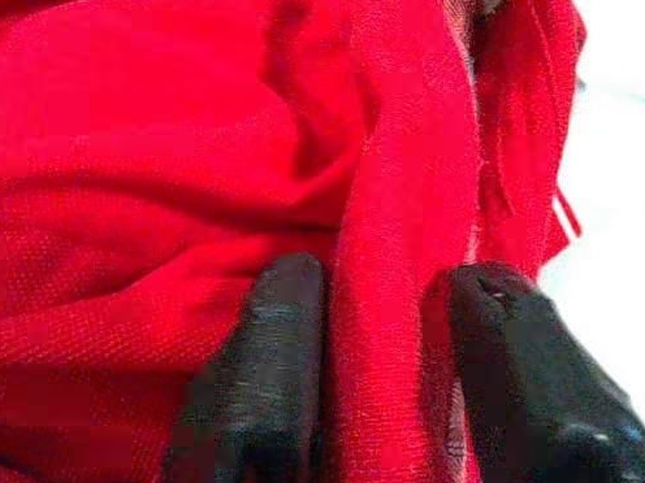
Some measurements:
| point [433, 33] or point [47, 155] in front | point [47, 155] |
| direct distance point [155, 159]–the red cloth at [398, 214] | 47 millimetres |
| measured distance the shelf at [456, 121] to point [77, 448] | not in the image |
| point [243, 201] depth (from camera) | 107 millimetres |
